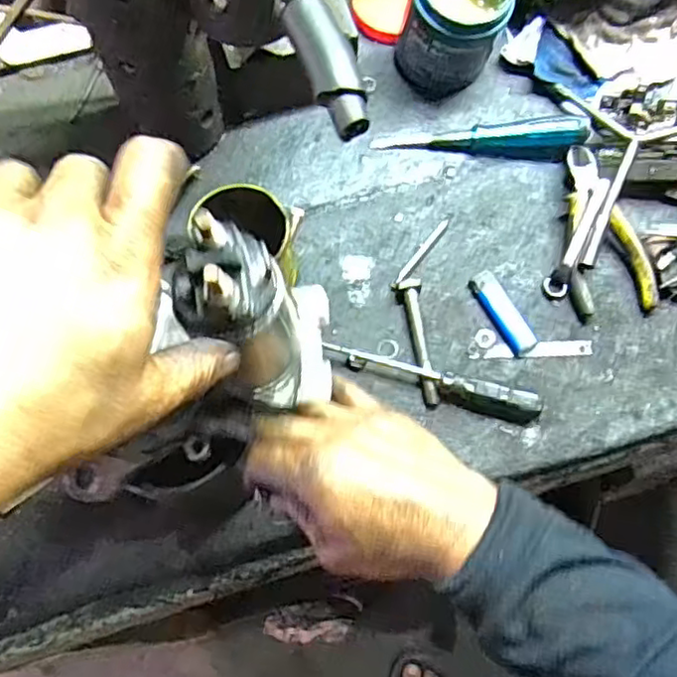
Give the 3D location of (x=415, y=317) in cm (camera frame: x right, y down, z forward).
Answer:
(6.6, -1.8, 55.8)

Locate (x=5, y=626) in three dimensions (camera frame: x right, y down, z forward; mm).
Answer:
(-252, 218, 491)

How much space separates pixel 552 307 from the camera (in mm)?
566

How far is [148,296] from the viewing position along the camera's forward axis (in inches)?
9.34

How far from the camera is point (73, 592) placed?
0.504 meters

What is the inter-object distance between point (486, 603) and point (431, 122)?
1.504 feet

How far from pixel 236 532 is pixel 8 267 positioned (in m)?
0.347

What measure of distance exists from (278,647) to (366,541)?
93.5cm

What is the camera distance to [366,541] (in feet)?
1.137

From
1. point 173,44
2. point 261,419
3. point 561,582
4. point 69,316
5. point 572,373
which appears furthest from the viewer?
point 572,373

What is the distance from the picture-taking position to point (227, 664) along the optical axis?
1136 millimetres

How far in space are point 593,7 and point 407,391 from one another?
1.284 feet

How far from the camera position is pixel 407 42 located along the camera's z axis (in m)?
0.591

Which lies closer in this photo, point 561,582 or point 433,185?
point 561,582

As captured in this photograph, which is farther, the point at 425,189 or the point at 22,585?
the point at 425,189

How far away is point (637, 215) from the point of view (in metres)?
0.588

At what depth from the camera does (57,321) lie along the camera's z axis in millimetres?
216

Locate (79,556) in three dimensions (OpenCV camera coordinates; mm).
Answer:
(-205, 173, 514)

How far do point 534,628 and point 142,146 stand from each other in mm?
274

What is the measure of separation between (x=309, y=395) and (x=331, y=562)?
0.093 m

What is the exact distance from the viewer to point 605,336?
1.829ft

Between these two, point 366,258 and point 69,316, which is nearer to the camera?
point 69,316

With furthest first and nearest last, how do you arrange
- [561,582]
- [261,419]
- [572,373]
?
[572,373], [261,419], [561,582]
